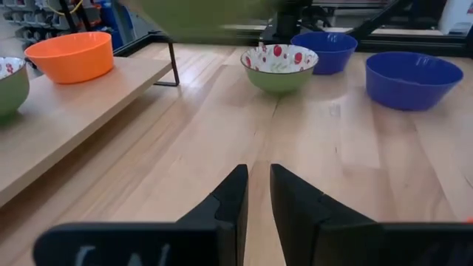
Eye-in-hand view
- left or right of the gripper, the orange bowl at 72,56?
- Confirmed: left.
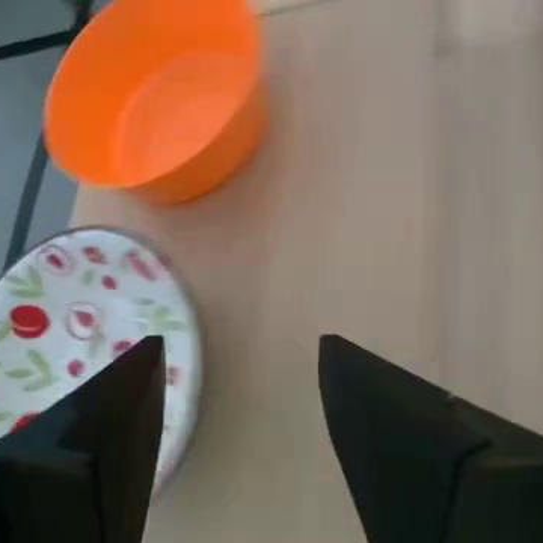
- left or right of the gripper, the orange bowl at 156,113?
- Confirmed: left.
